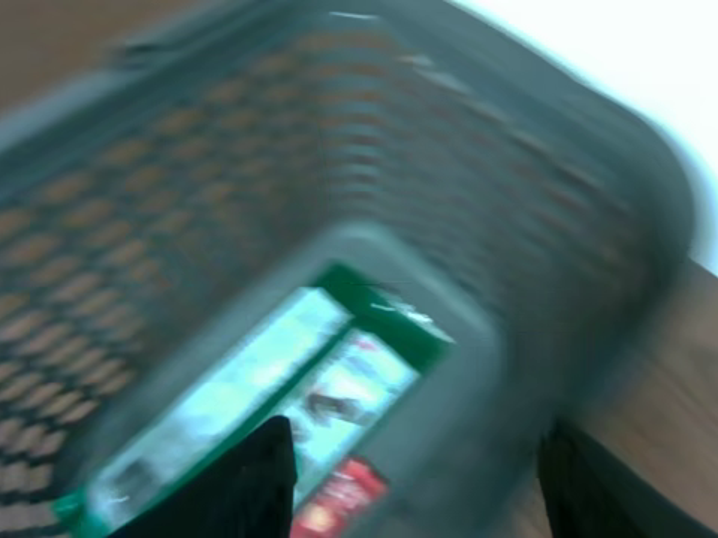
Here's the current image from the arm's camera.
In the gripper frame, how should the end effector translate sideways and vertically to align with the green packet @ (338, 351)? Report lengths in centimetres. The alignment correction needed for the green packet @ (338, 351) in the gripper's frame is 7.0 cm left and 18.6 cm down.
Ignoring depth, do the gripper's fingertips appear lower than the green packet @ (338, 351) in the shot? Yes.
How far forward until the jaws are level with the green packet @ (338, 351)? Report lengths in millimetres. Measured along the approach axis, the fingertips are short of the green packet @ (338, 351) by 289 mm.
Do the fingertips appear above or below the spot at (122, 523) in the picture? In the picture, the fingertips are above the spot at (122, 523).
